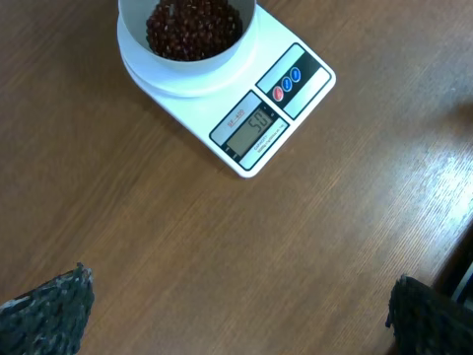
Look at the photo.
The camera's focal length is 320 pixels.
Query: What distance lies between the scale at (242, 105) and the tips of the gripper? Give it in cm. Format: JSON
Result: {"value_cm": 26.0}
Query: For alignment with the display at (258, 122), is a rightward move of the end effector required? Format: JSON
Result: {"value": true}
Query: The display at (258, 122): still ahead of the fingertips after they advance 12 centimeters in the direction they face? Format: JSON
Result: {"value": true}
